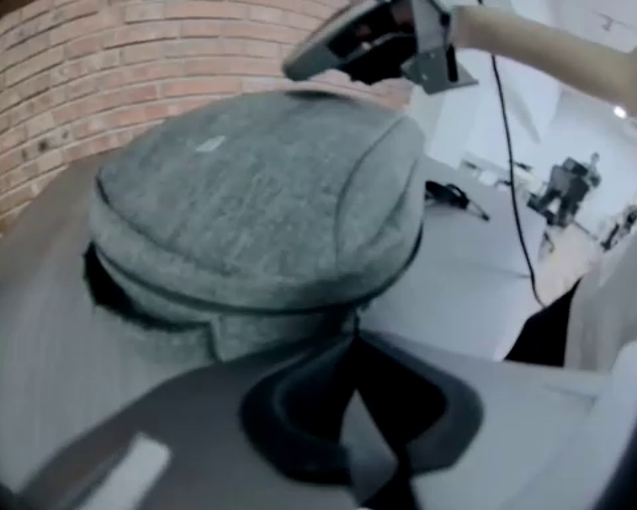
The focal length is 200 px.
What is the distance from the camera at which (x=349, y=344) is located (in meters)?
0.101

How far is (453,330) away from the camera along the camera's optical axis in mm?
127

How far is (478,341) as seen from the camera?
0.118 meters

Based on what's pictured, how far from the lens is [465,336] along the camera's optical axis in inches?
4.82

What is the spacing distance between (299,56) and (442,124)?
100.3 centimetres

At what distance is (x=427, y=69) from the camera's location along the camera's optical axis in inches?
4.46

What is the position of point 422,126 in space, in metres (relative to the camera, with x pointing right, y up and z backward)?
(0.516, 0.655, -0.800)

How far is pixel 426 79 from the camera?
0.121 m

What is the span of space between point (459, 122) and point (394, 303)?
1220mm

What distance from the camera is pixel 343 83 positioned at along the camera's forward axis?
0.616 meters

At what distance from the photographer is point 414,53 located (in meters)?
0.107

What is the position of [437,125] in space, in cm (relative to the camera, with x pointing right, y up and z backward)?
(56.0, 62.8, -73.5)

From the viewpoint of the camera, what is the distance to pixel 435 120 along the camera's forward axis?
729mm

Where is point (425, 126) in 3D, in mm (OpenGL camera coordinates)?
(524, 648, -789)
